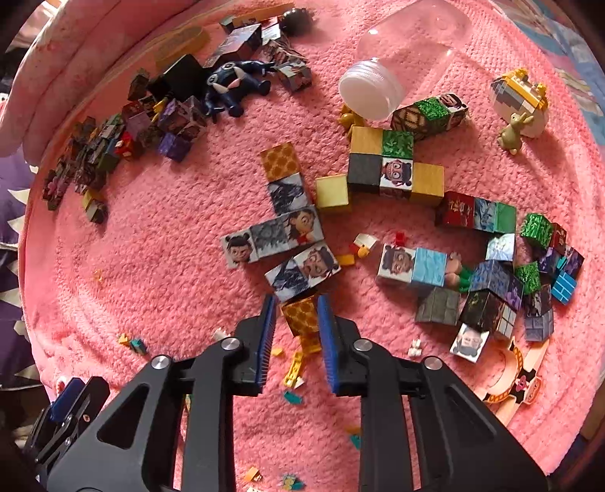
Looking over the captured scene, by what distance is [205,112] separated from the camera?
0.180m

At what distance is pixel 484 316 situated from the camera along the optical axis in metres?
0.099

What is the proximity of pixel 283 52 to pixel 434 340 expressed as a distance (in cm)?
24.1

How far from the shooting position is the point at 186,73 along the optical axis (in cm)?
16.0

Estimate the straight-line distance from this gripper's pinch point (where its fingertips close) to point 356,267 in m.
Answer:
0.045

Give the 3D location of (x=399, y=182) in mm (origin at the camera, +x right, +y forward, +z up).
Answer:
(59, 125, 36)

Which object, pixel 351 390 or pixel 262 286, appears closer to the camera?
pixel 351 390

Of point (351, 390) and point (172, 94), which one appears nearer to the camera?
point (351, 390)

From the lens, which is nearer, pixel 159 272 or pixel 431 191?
pixel 431 191

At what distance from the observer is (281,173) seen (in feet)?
0.424

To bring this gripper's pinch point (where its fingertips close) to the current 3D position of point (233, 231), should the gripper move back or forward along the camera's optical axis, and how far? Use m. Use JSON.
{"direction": "forward", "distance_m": 0.029}

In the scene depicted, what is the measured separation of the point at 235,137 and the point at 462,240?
18.5 centimetres

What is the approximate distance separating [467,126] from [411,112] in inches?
2.25

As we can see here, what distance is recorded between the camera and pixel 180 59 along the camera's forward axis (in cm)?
14.7

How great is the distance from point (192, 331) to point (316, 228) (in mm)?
119

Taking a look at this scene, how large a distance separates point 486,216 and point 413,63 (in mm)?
155

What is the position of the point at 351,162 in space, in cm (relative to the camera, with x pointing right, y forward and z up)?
(3.2, 13.5, 5.1)

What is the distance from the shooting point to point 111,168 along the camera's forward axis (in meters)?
0.206

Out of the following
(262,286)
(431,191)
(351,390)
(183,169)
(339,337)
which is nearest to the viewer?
(351,390)

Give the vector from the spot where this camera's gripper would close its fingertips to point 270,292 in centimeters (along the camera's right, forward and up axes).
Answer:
(-2.0, 2.1, 0.5)

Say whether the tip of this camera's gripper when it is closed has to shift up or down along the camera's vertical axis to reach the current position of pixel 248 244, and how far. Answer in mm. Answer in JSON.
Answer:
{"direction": "up", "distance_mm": 37}

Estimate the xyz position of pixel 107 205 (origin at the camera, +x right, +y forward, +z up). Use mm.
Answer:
(-226, 206, 46)

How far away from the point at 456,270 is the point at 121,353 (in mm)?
279

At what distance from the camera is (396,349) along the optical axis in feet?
0.416

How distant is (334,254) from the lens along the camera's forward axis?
0.489 feet

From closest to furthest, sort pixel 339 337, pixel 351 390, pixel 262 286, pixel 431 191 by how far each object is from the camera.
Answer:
pixel 351 390
pixel 339 337
pixel 431 191
pixel 262 286

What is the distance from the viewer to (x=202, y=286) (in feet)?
0.513
